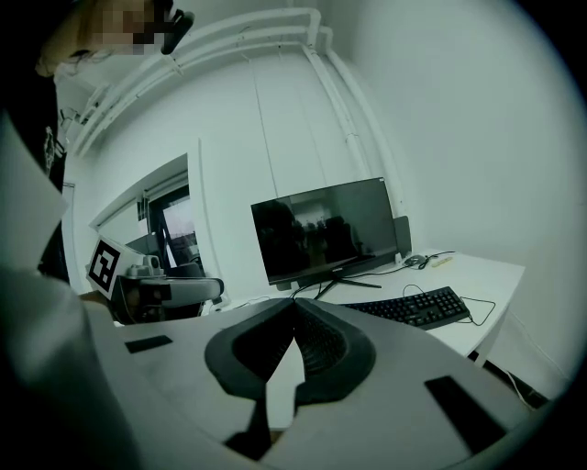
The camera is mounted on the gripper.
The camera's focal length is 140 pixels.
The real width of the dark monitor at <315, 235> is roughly 37.9 cm.
